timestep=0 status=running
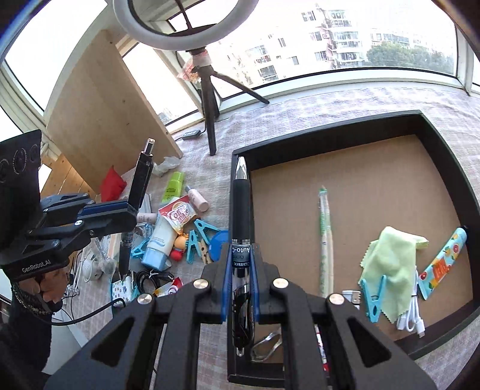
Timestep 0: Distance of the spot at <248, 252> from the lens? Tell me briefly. Depth: 10.9 cm.
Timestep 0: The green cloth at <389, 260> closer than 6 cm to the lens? No.
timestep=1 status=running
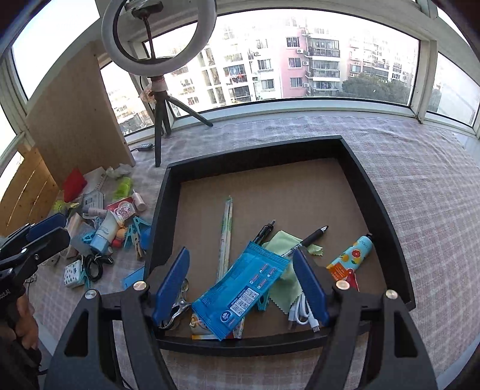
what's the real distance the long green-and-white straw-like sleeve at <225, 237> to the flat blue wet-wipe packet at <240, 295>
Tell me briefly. Around 9.8 cm.
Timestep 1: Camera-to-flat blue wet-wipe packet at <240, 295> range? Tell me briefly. 19.6 cm.
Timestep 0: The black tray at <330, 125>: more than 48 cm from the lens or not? No.
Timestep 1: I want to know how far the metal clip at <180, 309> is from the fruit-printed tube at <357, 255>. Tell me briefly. Roughly 24.7 cm in a straight line.
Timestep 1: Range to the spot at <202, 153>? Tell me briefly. The spot at <202, 153> sits about 42.3 cm away.
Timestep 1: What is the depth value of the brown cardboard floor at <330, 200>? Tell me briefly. The depth is 28.2 cm.
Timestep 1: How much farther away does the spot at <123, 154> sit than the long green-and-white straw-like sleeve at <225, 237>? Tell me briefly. That's about 16.2 cm.
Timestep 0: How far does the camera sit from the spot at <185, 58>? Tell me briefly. I'd say 32.1 cm.
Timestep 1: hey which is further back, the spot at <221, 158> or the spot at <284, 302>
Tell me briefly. My answer is the spot at <221, 158>.
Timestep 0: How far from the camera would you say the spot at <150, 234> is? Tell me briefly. That's 31.4 cm.
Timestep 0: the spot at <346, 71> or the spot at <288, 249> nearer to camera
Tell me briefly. That's the spot at <288, 249>.
